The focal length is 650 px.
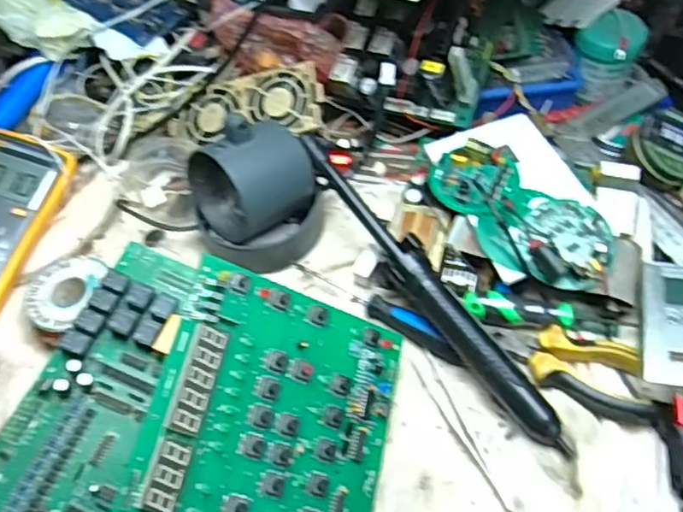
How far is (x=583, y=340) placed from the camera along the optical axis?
49.0 centimetres

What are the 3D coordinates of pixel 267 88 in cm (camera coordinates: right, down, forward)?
(-6.7, -15.3, 59.3)

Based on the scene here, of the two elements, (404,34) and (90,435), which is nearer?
(90,435)

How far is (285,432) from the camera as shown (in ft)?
1.366

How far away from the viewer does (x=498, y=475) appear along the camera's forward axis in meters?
0.442

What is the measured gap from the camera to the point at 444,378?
1.583ft

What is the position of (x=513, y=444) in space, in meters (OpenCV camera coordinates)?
(0.119, 0.130, 0.454)

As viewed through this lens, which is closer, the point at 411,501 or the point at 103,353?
the point at 411,501

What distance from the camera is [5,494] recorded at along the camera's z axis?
1.427 feet

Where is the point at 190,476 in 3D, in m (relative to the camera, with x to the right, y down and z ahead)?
(-0.087, 0.127, 0.383)

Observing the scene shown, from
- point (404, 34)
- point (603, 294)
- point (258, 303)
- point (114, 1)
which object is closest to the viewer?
point (258, 303)

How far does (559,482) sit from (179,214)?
38.1cm

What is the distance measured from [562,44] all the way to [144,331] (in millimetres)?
458

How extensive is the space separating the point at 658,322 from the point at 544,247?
91 millimetres

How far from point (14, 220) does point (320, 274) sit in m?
0.257

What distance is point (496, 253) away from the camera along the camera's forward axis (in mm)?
500

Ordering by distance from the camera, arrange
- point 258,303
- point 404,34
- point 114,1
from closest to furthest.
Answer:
point 258,303 < point 404,34 < point 114,1

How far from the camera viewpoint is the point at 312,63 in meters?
0.585

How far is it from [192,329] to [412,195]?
23.3cm

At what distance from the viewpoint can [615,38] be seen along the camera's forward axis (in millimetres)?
581

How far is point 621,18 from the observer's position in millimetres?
591

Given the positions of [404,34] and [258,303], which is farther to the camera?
[404,34]

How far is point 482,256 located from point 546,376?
10.0cm
